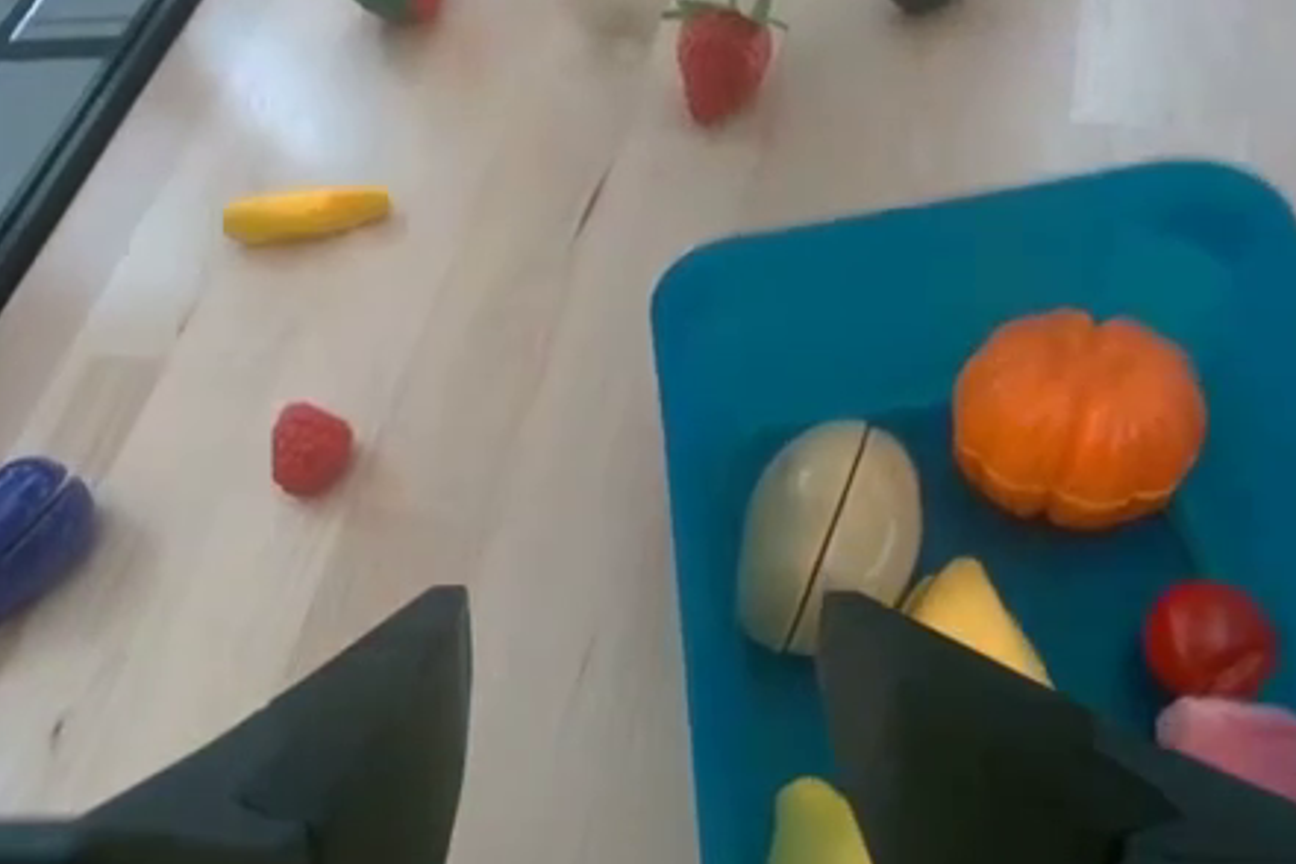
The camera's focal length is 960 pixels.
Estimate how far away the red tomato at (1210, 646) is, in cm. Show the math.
True size: about 2.4 cm
Endpoints: (1210, 583), (1210, 695)
Size in the image = 695 - 583 = 112 px
Depth = focal length * true size / size in the image = 960 * 2.4 / 112 = 20.6 cm
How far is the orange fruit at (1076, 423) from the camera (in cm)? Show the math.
True size: about 4.6 cm
Endpoints: (1052, 522), (1102, 322)
Size in the image = sqrt((1102 - 1052)^2 + (522 - 322)^2) = 206 px
Depth = focal length * true size / size in the image = 960 * 4.6 / 206 = 21.4 cm
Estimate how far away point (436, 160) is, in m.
0.366
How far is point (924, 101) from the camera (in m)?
0.321
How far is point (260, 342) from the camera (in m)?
0.341
